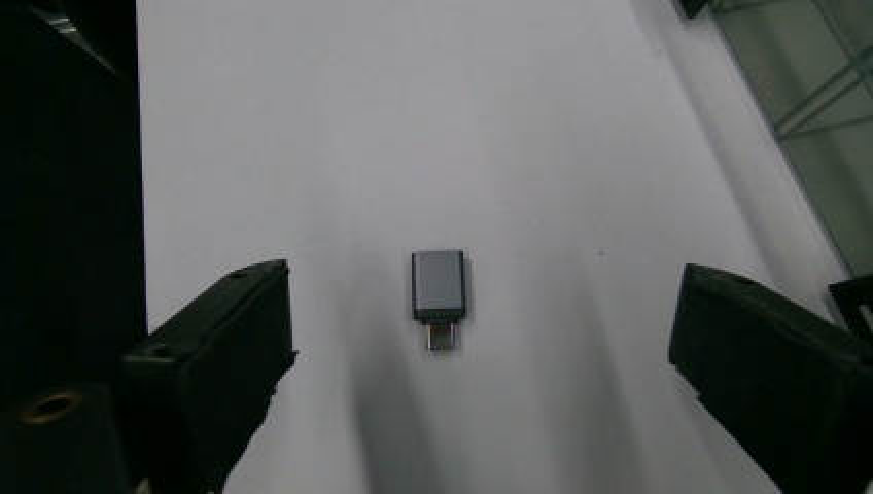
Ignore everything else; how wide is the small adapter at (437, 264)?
1.3cm
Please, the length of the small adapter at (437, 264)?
2.6cm
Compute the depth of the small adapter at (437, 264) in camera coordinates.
12.3cm
